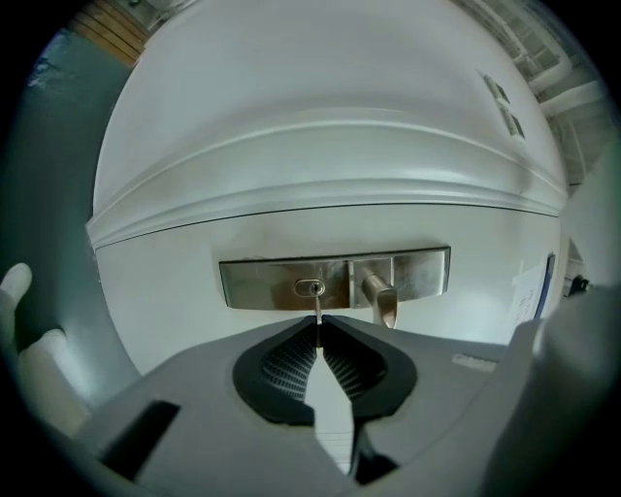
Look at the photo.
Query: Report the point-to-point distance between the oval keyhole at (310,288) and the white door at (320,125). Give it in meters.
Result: 0.187 metres
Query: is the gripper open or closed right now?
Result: The black fingertips are closed together at the tips.
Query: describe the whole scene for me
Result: A wide fisheye view looks past a grey gripper with black ribbed fingers toward a pale door or panel. A shiny metal plate with a keyhole and a handle is mounted on it. There's a dark greenish surface on the left and pale pipe-like shapes at the upper right.
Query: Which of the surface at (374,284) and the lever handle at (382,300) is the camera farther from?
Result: the surface at (374,284)
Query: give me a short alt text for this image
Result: Gripper in front of a metal lock plate
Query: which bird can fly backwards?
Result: The hummingbird
